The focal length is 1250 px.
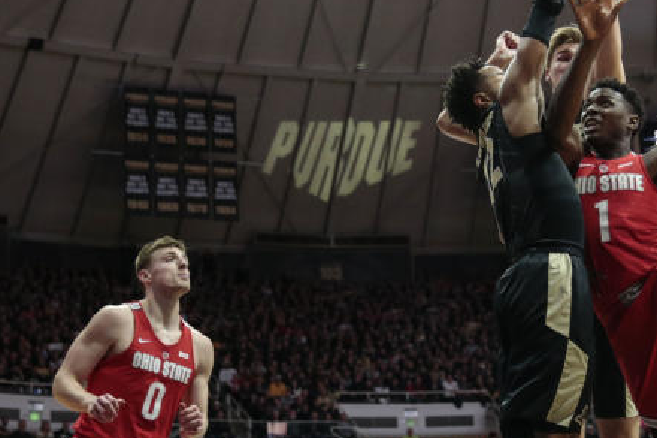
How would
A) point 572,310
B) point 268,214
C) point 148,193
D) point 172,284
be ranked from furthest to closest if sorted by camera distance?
point 268,214 → point 148,193 → point 172,284 → point 572,310

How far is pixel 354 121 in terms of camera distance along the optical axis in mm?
28467

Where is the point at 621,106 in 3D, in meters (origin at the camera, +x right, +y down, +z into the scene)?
(1.27, -0.49, 5.38)

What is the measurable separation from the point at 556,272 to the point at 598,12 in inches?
38.4

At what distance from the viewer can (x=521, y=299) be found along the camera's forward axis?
4.52 m

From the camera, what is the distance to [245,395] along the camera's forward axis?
26011 millimetres

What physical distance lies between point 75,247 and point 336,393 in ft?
23.4

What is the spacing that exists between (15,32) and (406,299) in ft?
36.3

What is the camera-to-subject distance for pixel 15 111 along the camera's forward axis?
1055 inches

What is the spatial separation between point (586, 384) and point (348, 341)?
964 inches

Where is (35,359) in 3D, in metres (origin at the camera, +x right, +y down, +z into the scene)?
(-5.71, 2.76, 24.99)

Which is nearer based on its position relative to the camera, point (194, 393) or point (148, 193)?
point (194, 393)

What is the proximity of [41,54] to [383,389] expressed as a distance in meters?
10.1

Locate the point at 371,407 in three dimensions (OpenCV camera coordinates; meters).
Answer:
(0.94, 4.16, 27.55)

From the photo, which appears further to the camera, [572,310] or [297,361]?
[297,361]

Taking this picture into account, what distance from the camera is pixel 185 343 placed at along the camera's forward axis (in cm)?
652

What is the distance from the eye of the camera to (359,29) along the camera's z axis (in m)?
26.4

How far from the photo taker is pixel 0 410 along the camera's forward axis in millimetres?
23751

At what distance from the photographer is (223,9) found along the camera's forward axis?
2579 cm

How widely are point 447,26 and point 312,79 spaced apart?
3.15 meters

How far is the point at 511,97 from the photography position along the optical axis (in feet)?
15.9

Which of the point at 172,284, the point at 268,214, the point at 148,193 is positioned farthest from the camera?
the point at 268,214
